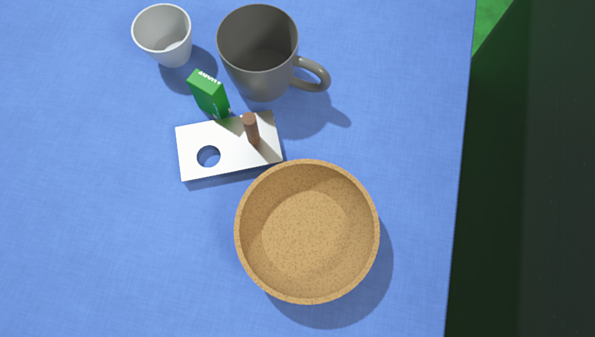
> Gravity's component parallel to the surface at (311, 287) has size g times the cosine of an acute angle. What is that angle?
Around 38 deg
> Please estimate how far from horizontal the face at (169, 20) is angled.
Around 75 deg
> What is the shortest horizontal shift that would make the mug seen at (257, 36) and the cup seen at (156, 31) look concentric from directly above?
Around 100 mm
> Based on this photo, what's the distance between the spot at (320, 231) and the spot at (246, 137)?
Around 113 mm
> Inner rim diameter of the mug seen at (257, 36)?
Around 72 mm
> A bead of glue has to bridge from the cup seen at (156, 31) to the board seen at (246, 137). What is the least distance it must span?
Around 68 mm
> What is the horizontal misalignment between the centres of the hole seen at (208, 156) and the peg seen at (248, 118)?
Around 46 mm
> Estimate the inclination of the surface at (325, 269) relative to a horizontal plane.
Around 1 deg
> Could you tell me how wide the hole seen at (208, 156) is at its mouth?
Around 24 mm
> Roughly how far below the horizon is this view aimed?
Around 71 deg
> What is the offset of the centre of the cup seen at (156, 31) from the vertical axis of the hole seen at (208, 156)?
Around 131 mm
